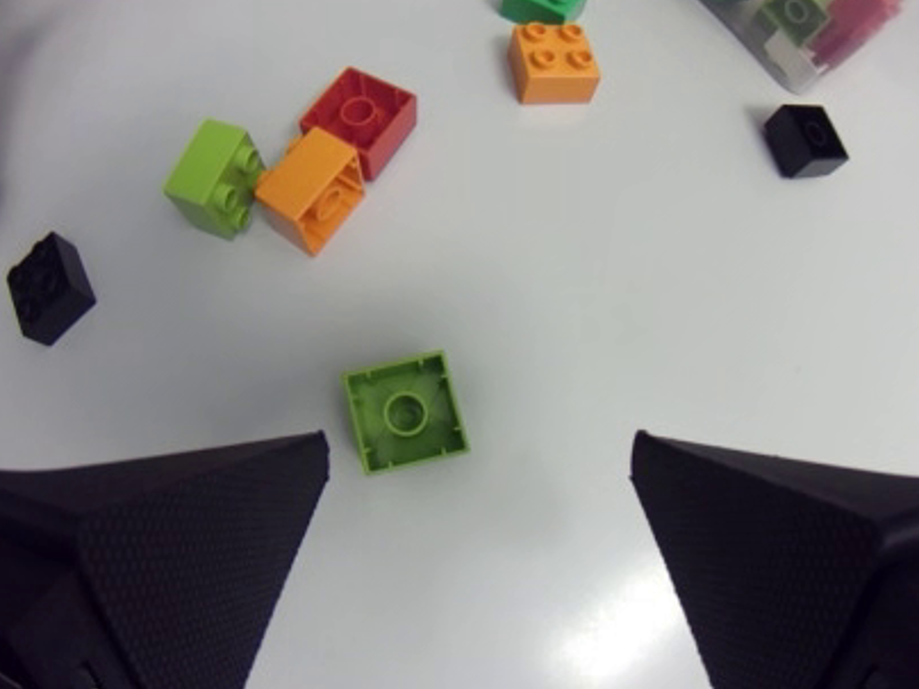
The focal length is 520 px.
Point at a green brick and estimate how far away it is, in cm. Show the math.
Position in the image: (399, 394)
Edge pixels: (392, 365), (416, 462)
Span in pixels = √((416 − 392)² + (462 − 365)²) = 100 px
Real span ≈ 3.1 cm
Distance from the camera = focal length × real span / span in pixels = 520 × 3.1 / 100 = 16.1 cm
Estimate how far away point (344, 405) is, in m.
0.167
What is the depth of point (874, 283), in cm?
20.8
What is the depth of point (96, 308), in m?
0.164
